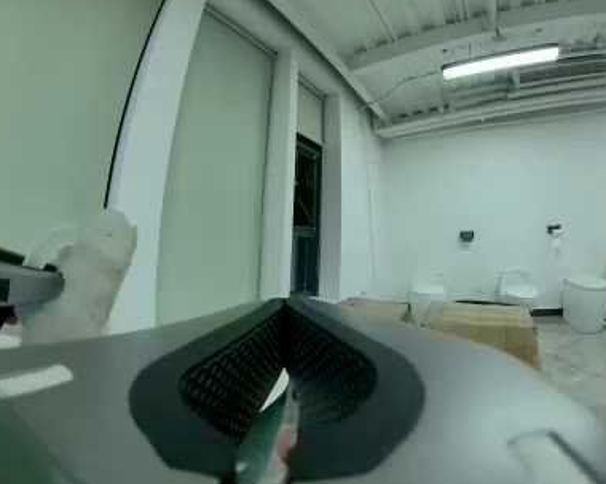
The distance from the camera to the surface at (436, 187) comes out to two hundred eighty-one centimetres.
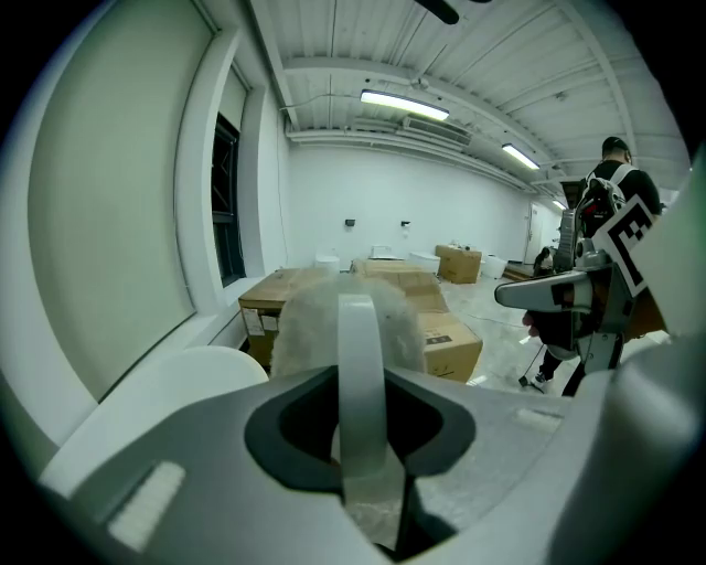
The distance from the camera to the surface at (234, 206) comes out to one hundred thirty centimetres.
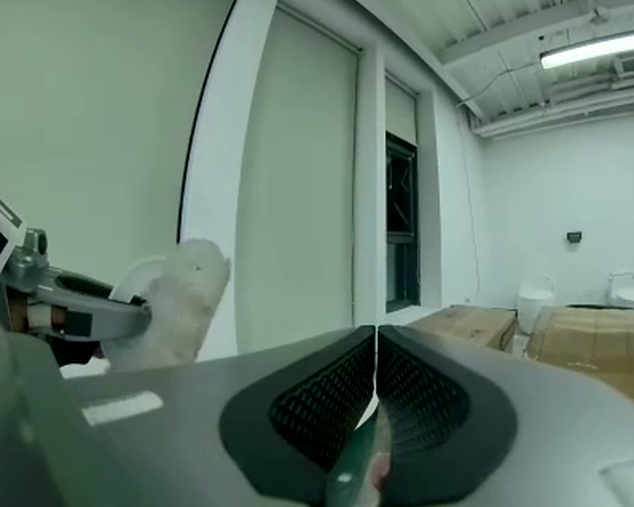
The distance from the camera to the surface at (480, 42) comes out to one hundred eighteen centimetres.
